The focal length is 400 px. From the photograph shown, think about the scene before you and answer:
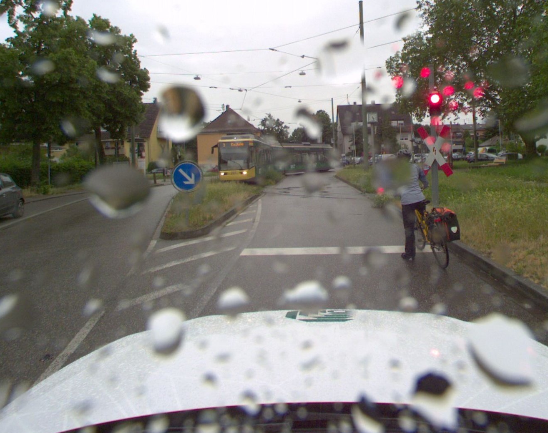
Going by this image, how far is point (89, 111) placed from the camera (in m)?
26.6

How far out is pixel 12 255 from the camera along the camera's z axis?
329 inches

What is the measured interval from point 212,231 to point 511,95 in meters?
25.8

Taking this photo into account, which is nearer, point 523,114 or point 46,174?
point 523,114

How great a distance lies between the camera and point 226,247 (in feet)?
30.1

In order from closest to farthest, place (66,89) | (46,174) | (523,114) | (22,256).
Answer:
(22,256) → (66,89) → (523,114) → (46,174)

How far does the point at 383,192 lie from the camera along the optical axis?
39.2 feet

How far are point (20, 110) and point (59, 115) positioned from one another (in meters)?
2.29

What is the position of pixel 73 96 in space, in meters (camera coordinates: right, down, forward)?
(-10.74, -6.51, 22.42)

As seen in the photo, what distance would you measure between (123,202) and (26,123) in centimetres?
1756

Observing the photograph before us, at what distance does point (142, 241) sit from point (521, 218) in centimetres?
727

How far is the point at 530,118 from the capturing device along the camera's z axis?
27866 millimetres

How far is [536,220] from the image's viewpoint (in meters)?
6.22

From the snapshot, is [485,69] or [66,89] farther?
[485,69]

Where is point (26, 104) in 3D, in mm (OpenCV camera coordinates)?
(-12950, -5974, 22229)

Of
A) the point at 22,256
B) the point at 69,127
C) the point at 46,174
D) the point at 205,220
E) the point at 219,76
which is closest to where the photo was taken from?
the point at 22,256

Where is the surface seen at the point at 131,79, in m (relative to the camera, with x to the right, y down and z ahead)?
(-10.73, -10.42, 30.96)

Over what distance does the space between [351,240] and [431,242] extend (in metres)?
2.06

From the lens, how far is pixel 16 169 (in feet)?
95.8

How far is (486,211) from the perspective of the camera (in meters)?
7.07

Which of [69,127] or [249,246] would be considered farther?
[69,127]

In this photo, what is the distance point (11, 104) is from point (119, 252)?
17.1 metres

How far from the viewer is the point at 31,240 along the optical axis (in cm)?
982
